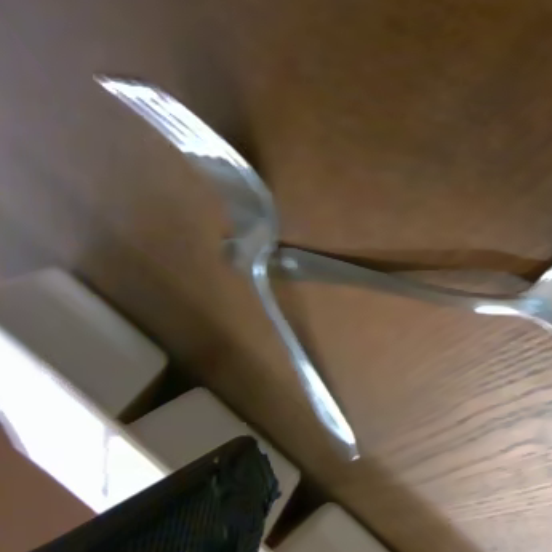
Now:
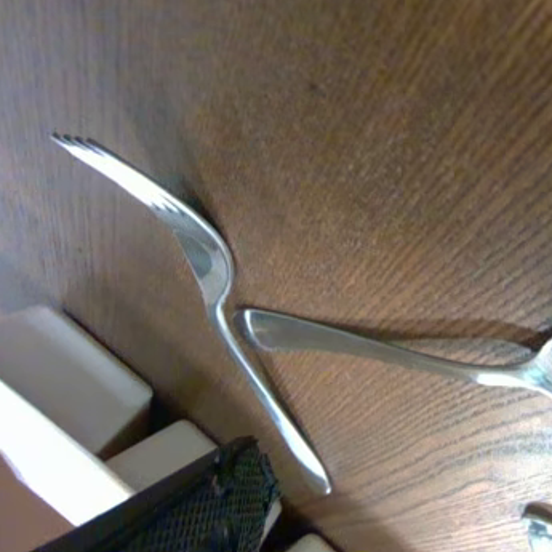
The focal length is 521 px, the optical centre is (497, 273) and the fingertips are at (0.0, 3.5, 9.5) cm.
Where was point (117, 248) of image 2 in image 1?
[140, 205]
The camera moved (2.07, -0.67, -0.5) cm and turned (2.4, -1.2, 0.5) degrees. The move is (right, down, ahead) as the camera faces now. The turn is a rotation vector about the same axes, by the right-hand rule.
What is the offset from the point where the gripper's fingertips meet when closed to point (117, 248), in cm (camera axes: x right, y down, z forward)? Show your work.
Match in image 1: (140, 205)
Lens distortion: small
Corrected for the turn = (140, 205) rotated by (-2.4, 1.2, -0.5) degrees = (157, 231)
Parallax in x = 157 - 117 = 40 px
Pixels from centre = 157 - 497 = -340 px
Depth = (focal length * move right - pixels from centre * move ahead) / parallax = (521 * 2.07 - (-340) * (-0.5)) / 40 = (1078.47 - 170) / 40 = 908.47 / 40 = 22.7 cm
Right of the camera: about -16.8 cm
Down from the camera: about -1.1 cm
Offset = (right, down, depth) - fingertips = (-16.8, -1.1, 22.7) - (0.0, 3.5, 9.5) = (-16.8, -4.6, 13.2) cm
Is that point where the fingertips would close? no
